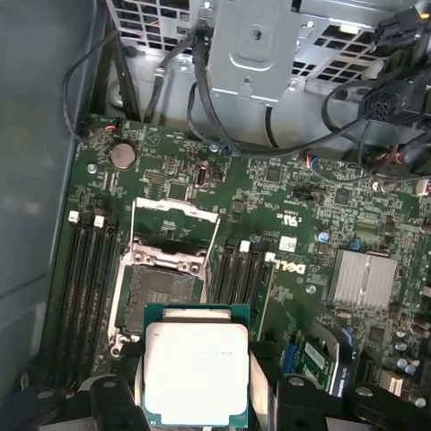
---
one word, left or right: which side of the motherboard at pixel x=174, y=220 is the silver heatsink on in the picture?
right
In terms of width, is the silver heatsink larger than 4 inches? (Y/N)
N.
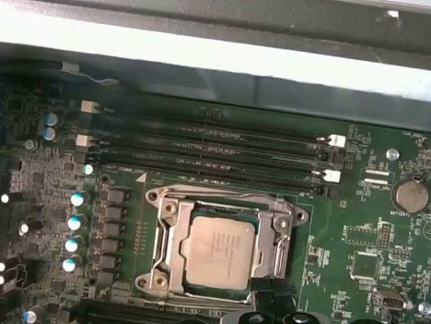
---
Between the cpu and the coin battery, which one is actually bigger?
cpu
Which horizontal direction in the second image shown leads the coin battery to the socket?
left
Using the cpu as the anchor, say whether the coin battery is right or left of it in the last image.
right
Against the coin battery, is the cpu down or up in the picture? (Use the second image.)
down
